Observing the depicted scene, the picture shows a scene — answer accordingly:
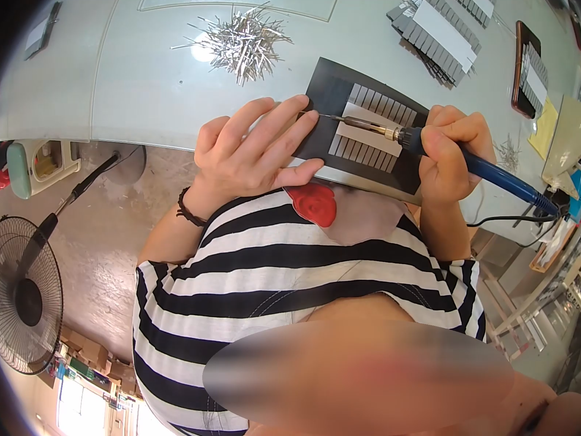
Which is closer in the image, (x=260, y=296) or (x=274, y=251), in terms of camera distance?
(x=260, y=296)

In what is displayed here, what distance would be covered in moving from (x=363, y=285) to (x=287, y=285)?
6.8cm

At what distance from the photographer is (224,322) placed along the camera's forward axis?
16.4 cm

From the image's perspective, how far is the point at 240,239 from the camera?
0.204 meters

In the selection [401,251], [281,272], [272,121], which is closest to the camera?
[272,121]

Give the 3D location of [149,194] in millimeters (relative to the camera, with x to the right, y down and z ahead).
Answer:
(-794, -133, 1078)

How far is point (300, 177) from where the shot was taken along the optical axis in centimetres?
21.8

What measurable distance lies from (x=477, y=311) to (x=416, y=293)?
12.9cm

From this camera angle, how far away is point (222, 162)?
0.179 meters

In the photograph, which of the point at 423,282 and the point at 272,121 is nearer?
the point at 272,121

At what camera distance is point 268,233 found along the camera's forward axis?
0.204 m

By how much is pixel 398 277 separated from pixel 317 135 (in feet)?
0.529

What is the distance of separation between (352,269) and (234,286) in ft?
0.348

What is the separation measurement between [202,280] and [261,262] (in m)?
0.061

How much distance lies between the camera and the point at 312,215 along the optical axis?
8.61 inches

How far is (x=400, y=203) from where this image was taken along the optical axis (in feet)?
0.791

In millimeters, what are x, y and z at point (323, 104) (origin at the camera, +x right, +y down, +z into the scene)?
(29, -108, 193)

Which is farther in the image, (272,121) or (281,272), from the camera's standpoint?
(281,272)

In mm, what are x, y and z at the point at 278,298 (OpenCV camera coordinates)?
(-11, 67, 180)

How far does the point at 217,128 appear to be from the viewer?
16.1 cm

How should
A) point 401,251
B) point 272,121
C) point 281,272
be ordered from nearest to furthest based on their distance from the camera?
point 272,121 → point 281,272 → point 401,251

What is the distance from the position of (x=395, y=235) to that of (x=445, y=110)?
133 mm

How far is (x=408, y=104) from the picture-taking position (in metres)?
0.189
